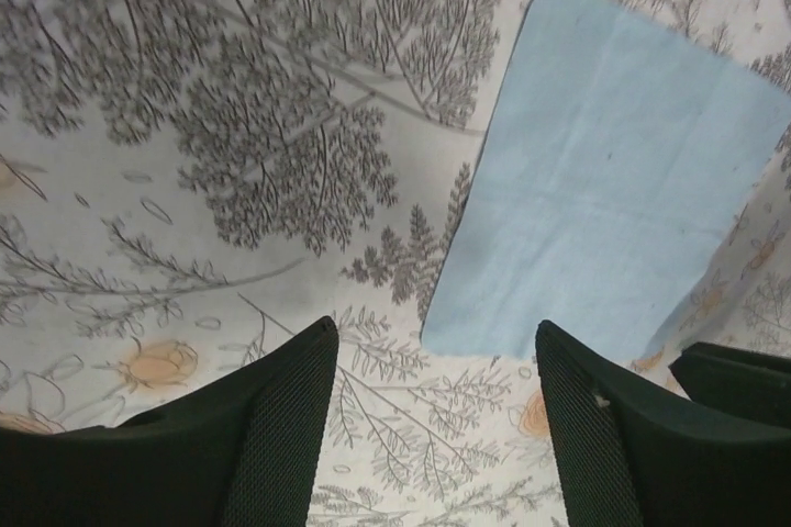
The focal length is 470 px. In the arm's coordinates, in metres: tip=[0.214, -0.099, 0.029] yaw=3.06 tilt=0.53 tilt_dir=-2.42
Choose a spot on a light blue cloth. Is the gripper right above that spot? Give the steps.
Light blue cloth: pixel (638, 125)
Spot straight below the gripper: (413, 290)
Offset right in the image: about 0.087 m
Offset up in the image: about 0.051 m
Image right, in the arm's axes = (cos(yaw), sin(yaw)) = (cos(3.06), sin(3.06)) = (-0.997, 0.082)
Image up, in the arm's axes = (-sin(yaw), cos(yaw)) = (-0.082, -0.997)
Move = offset right * image right + offset up * image up = 0.087 * (-0.997, 0.082) + 0.051 * (-0.082, -0.997) = (-0.091, -0.044) m
New position = tip + move = (0.214, -0.099) + (-0.091, -0.044) = (0.123, -0.143) m
Length of the move = sqrt((-0.091)^2 + (-0.044)^2) = 0.101 m
Lined up (within 0.02 m)? 0.101 >= 0.02, so no
